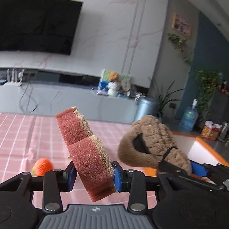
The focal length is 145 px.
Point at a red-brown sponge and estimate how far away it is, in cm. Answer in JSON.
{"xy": [84, 147], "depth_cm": 12.8}
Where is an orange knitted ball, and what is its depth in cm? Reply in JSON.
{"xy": [42, 166], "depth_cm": 28.4}
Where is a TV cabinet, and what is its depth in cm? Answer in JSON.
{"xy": [55, 97], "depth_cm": 151.6}
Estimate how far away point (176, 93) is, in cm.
214.4
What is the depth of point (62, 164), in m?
0.370
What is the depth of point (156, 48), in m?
1.707
